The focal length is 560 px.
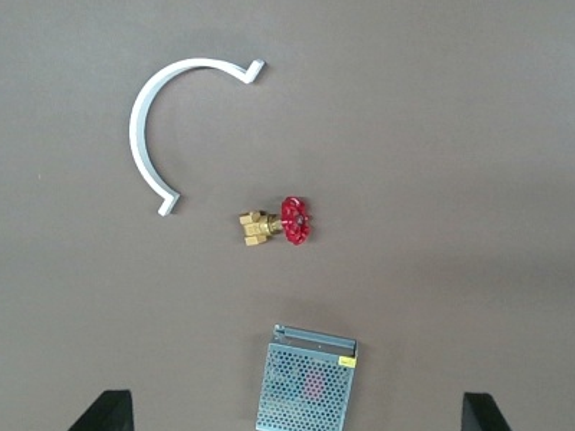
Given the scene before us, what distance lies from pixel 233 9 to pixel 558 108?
0.363 metres

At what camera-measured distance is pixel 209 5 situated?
0.601 m

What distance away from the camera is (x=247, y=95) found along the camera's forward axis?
61.2 centimetres

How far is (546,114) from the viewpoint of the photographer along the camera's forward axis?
1.883 ft

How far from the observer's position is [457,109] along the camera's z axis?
23.05 inches

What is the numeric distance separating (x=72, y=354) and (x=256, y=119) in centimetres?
36.5

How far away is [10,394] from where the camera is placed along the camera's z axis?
0.720 metres

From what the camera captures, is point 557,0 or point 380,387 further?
point 380,387

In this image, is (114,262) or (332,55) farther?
(114,262)

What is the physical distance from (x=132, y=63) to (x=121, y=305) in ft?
0.918

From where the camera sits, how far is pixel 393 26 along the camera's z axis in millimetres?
579

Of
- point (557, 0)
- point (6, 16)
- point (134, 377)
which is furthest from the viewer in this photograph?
point (134, 377)

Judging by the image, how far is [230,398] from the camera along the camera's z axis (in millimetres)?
683

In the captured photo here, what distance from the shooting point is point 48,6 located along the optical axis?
24.56 inches

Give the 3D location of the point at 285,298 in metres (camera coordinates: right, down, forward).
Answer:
(-0.002, 0.096, 0.650)

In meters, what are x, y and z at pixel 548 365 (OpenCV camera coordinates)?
(0.303, 0.175, 0.624)

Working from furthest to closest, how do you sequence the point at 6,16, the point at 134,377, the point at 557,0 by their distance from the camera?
1. the point at 134,377
2. the point at 6,16
3. the point at 557,0

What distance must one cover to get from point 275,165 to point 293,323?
0.610ft

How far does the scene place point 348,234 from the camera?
626 mm

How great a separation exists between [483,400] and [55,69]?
24.36 inches

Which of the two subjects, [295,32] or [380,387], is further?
[380,387]

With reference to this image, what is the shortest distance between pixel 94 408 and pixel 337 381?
50.7 cm

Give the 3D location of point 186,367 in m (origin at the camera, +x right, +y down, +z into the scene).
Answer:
(-0.121, 0.183, 0.683)
